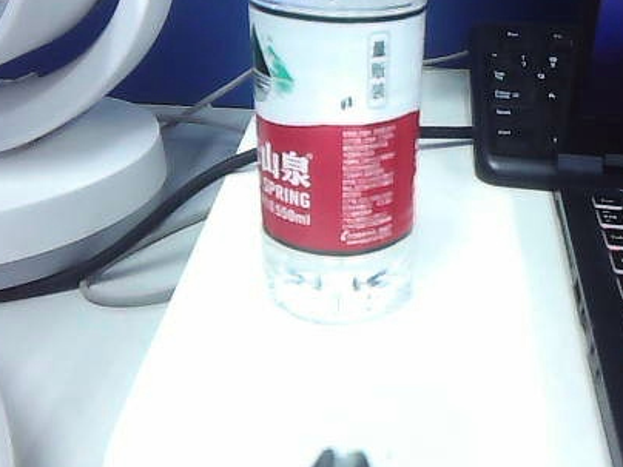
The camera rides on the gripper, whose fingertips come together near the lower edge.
- Is the white fan near [13, 37] located on the left relative to the gripper in this image? Format: JSON
- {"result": true}
- From this vantage point, how far off is the white fan near [13, 37]? Answer in inches. Format: JSON
- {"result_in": 13.0}
